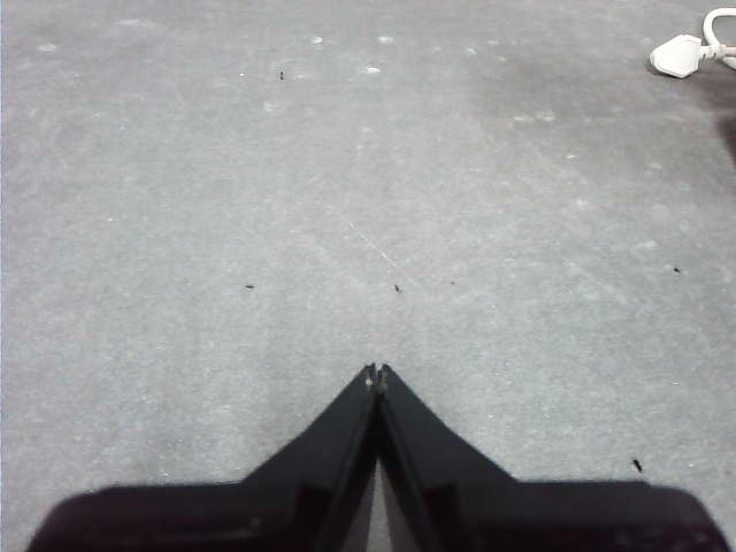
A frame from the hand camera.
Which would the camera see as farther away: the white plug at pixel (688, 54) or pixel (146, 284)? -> The white plug at pixel (688, 54)
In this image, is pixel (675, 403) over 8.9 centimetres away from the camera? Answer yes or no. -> Yes
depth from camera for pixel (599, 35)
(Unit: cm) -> About 52.0 centimetres
